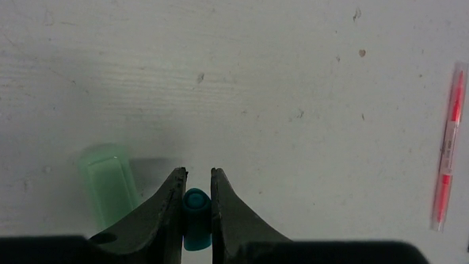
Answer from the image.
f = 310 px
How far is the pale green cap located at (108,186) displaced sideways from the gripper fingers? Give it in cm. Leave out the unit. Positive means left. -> 4.5
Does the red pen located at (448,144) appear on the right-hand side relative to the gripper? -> Yes
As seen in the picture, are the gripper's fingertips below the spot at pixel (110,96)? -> Yes
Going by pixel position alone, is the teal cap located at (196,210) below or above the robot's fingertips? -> Below
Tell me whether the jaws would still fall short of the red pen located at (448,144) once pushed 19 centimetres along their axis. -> No
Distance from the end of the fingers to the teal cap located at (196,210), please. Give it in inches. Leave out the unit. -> 1.0
